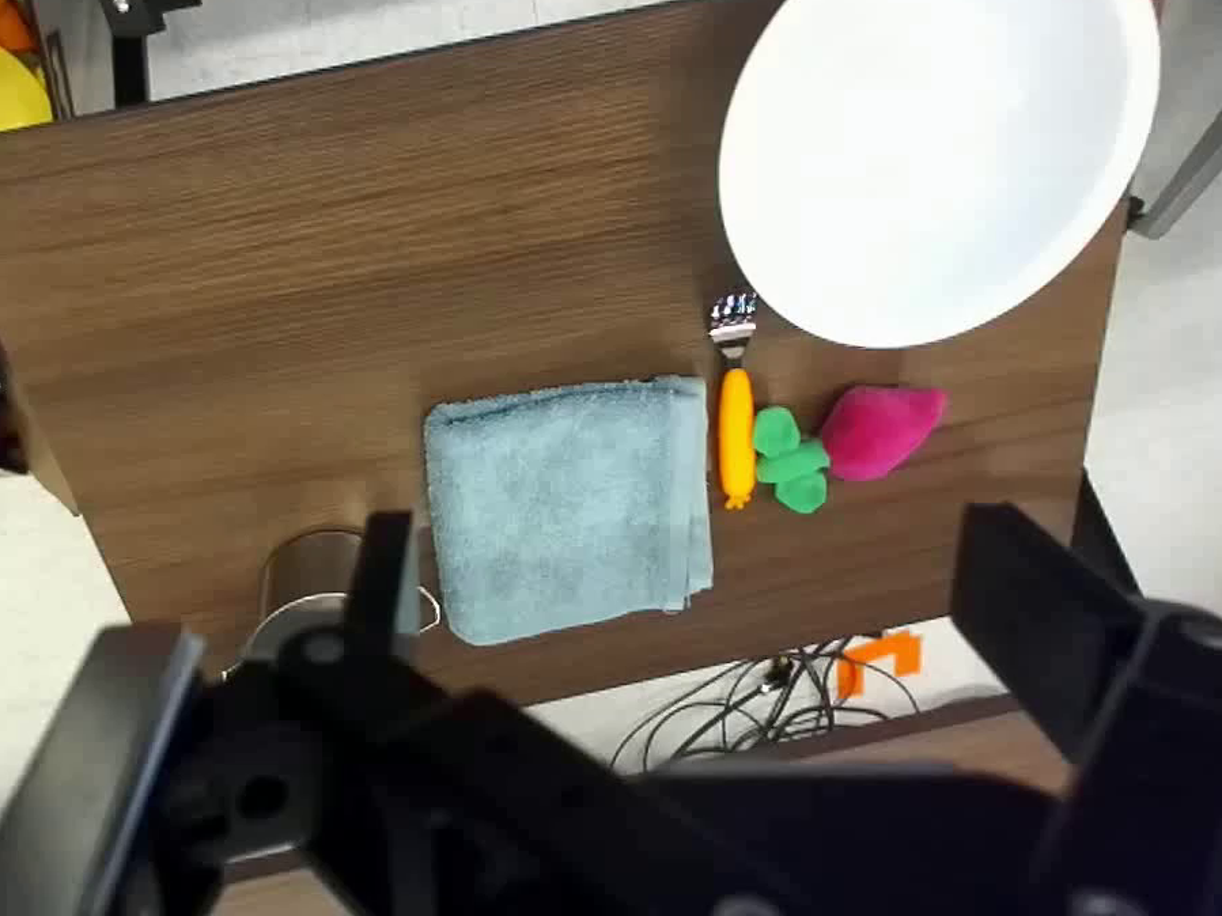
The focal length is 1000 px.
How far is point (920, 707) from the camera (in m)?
1.758
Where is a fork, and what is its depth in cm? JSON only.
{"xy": [736, 432], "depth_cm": 60.0}
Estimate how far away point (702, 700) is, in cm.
170.2
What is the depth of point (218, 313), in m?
0.529
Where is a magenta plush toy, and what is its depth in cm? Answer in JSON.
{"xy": [884, 430], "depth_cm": 57.7}
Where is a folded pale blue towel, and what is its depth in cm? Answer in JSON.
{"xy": [566, 508], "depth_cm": 60.8}
